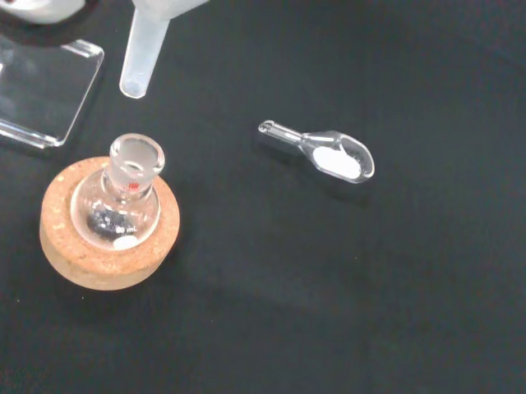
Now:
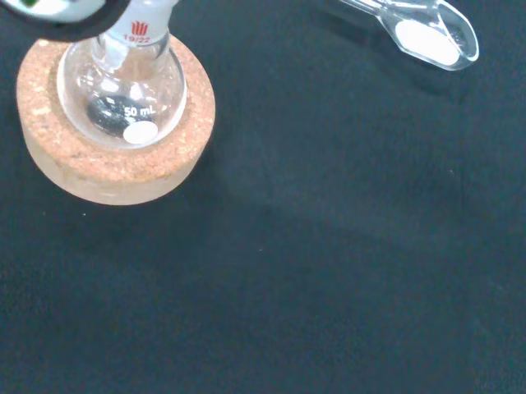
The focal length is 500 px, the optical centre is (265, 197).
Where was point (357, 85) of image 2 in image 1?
[285, 196]
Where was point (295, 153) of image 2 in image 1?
[239, 248]
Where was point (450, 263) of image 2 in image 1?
[357, 329]
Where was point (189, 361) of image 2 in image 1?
out of view
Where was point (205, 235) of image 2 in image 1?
[171, 312]
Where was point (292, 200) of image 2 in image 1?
[236, 283]
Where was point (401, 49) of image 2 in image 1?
[317, 168]
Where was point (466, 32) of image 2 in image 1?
[364, 156]
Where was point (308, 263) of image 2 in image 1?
[248, 331]
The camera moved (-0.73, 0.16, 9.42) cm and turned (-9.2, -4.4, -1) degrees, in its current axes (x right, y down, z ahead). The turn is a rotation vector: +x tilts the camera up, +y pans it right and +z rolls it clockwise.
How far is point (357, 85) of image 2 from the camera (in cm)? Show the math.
In image 1: (285, 196)
Lens distortion: small
Without the rotation = (285, 196) rotated by (9.2, 4.4, 1) degrees = (325, 115)
Shift in x = 325 - 357 = -32 px
Pixels from centre = 325 - 265 = 60 px
Depth = (focal length · move right - pixels from centre · move ahead) / shift = (500 · (-0.73) - 60 · 9.42) / (-32) = (-365 - 565.2) / (-32) = -930.2 / (-32) = 29.1 cm
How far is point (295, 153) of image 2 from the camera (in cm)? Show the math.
In image 1: (239, 248)
Lens distortion: small
Without the rotation = (239, 248) rotated by (9.2, 4.4, 1) degrees = (277, 167)
Shift in x = 277 - 295 = -18 px
Pixels from centre = 277 - 265 = 12 px
Depth = (focal length · move right - pixels from centre · move ahead) / shift = (500 · (-0.73) - 12 · 9.42) / (-18) = (-365 - 113.04) / (-18) = -478.04 / (-18) = 26.6 cm
